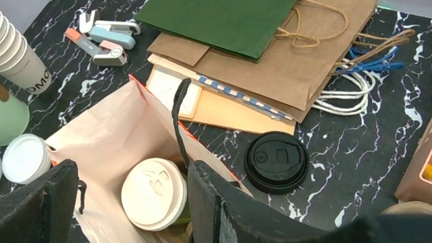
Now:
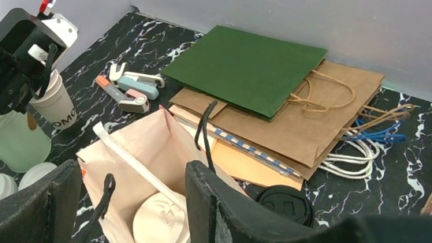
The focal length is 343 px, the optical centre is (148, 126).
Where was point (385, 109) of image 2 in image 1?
[381, 34]
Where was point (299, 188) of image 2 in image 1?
[292, 132]
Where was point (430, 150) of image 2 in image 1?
[429, 74]
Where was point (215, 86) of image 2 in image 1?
[195, 28]
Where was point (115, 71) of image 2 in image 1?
[85, 21]
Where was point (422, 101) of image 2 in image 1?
[422, 18]
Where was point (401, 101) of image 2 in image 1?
[398, 21]
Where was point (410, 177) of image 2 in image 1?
[407, 107]
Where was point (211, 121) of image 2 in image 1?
[194, 68]
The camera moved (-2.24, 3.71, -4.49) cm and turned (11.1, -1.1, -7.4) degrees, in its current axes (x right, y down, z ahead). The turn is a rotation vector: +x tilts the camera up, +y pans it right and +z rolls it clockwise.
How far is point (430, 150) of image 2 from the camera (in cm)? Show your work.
Match in image 1: (429, 74)
Lens distortion: small
Corrected for the turn = (429, 74) rotated by (-11.1, 1.1, 7.4) degrees = (440, 178)
Shift in y = 178 - 150 = 28 px
Pixels from centre = 178 - 126 = 52 px
Depth = (focal length × move down - pixels from centre × move ahead) / shift = (343 × 3.71 - 52 × (-4.49)) / 28 = (1272.53 - (-233.48)) / 28 = 1506.01 / 28 = 53.8 cm
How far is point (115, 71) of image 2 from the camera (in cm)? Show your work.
Match in image 1: (85, 21)
Lens distortion: small
Corrected for the turn = (85, 21) rotated by (-11.1, 1.1, 7.4) degrees = (103, 84)
Shift in y = 84 - 71 = 13 px
Pixels from centre = 84 - 126 = -42 px
Depth = (focal length × move down - pixels from centre × move ahead) / shift = (343 × 3.71 - (-42) × (-4.49)) / 13 = (1272.53 - 188.58) / 13 = 1083.95 / 13 = 83.4 cm
